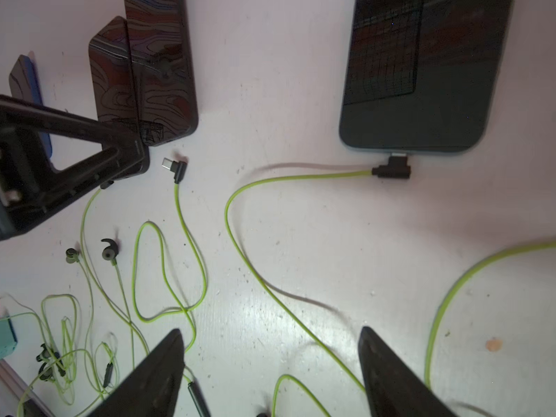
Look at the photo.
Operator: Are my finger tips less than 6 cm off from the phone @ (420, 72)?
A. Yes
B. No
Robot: B
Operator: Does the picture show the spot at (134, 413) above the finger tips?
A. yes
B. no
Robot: B
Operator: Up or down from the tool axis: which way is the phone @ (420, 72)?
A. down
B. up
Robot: B
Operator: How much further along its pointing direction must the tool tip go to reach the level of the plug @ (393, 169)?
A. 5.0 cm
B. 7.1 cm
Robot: B
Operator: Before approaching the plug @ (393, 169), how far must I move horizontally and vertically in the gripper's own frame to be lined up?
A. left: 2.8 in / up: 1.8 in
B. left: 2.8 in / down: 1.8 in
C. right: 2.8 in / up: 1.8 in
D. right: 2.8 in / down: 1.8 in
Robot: C
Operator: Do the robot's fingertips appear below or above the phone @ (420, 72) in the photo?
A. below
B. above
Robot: A
